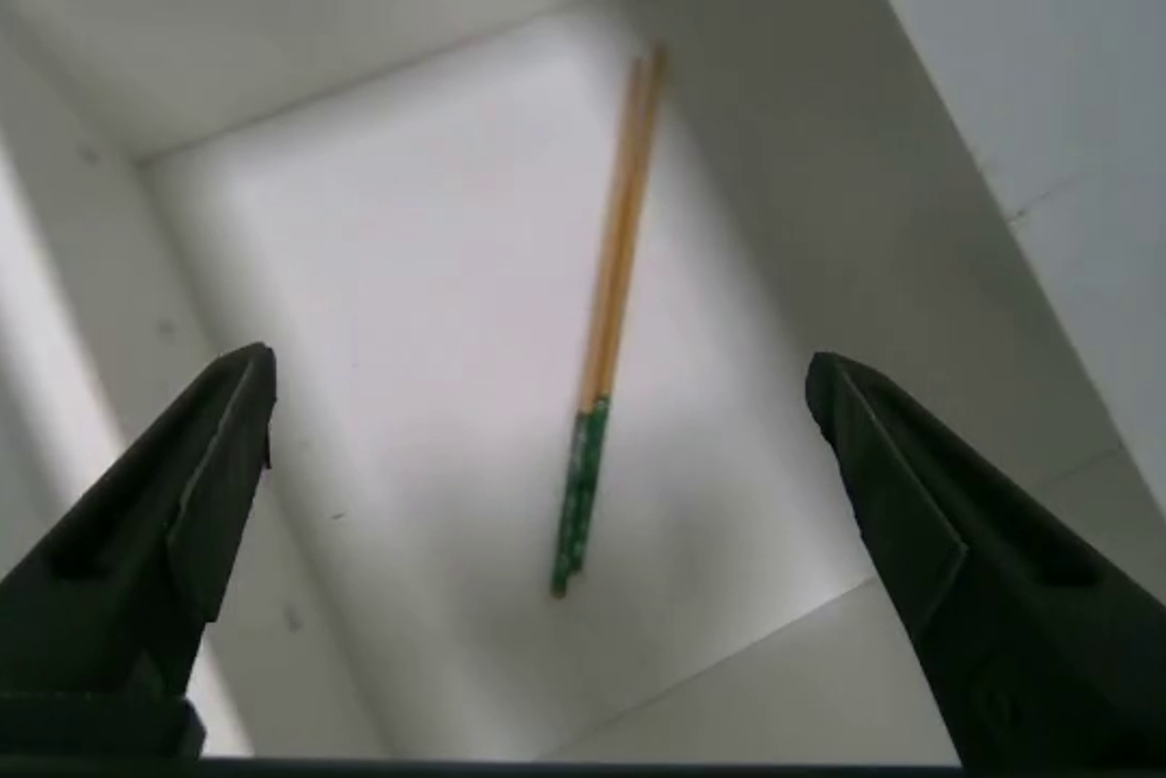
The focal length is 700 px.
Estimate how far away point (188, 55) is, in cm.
24.6
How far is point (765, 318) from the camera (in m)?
0.306
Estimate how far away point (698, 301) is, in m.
0.301
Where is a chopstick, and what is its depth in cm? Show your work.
Pixel: (648, 74)
Edge pixels: (560, 596), (648, 63)
Span in pixels = √((648 − 560)² + (596 − 63)²) = 540 px
Physical span ≈ 23.6 cm
Distance from the camera = focal length × physical span ÷ span in pixels = 700 × 23.6 ÷ 540 = 30.6 cm
